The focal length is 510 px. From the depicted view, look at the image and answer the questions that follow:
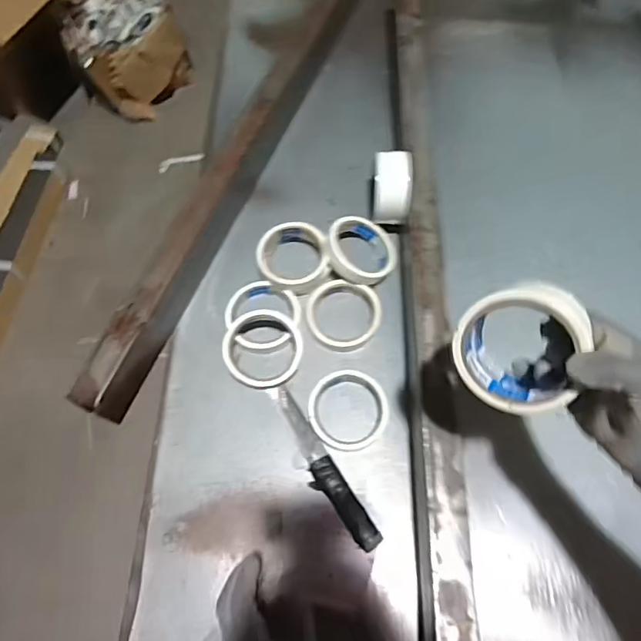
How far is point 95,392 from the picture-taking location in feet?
1.745

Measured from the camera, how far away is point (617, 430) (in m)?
0.356

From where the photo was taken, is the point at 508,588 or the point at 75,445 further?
the point at 75,445

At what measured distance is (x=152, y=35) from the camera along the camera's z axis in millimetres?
1536

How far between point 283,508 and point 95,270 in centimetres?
116.0

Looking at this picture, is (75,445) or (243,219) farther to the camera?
(75,445)

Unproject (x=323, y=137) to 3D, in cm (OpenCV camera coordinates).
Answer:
(0.5, -26.2, 73.2)

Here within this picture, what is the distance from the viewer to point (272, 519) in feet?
1.797

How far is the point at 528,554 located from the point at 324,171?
1.757 ft

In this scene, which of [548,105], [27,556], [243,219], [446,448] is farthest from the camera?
[27,556]

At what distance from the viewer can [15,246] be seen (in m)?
1.415

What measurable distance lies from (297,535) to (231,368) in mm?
197

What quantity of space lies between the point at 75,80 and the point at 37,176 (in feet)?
1.265

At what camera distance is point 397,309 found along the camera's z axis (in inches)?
25.30

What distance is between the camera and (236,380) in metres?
0.602

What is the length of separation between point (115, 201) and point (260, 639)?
140.9 centimetres

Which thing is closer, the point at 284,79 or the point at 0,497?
the point at 284,79

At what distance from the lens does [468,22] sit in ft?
2.807

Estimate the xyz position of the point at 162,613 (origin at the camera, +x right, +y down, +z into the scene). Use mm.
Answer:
(-156, 290, 506)

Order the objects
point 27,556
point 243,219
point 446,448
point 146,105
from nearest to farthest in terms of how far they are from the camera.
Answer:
point 446,448 < point 243,219 < point 27,556 < point 146,105

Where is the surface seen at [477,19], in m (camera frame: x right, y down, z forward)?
(0.261, -0.501, 0.853)

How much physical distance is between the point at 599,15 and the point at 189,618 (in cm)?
102.9

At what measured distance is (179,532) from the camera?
0.539 meters
